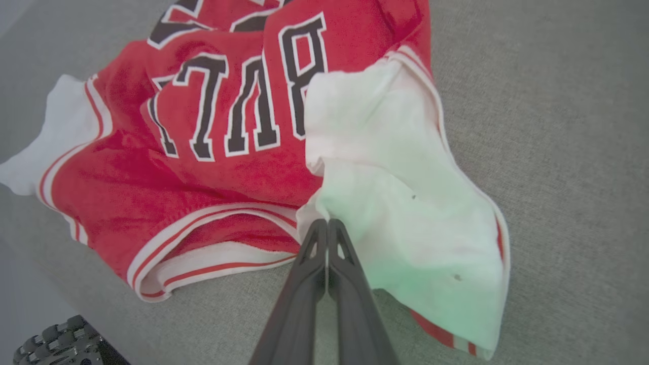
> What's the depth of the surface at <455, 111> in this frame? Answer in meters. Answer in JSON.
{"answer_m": 0.160}
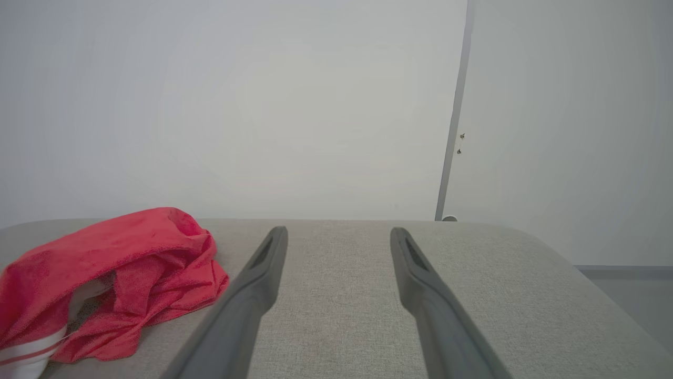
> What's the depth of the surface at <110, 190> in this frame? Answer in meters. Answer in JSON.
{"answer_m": 0.635}
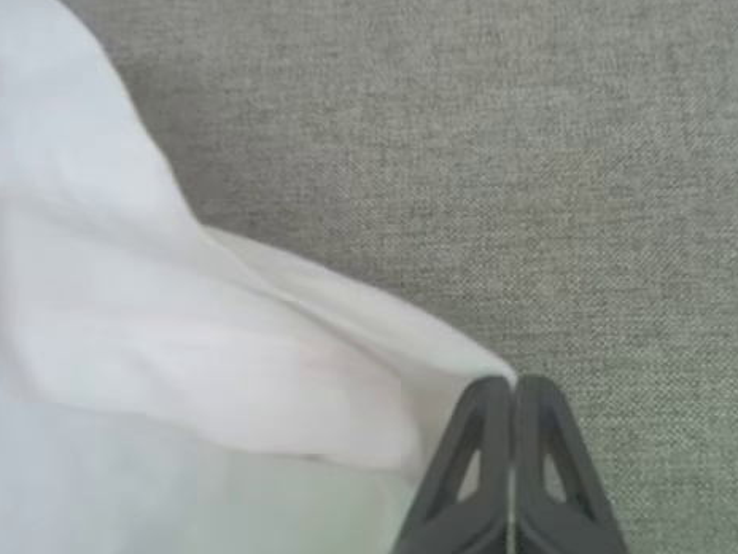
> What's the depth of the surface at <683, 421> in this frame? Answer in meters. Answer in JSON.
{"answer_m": 0.126}
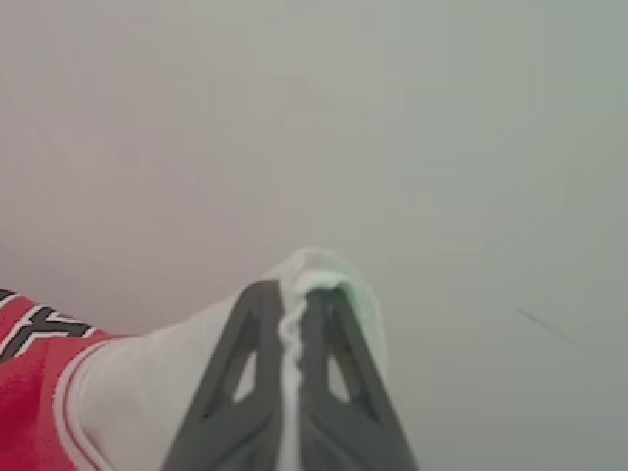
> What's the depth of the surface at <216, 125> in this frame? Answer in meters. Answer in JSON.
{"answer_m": 0.229}
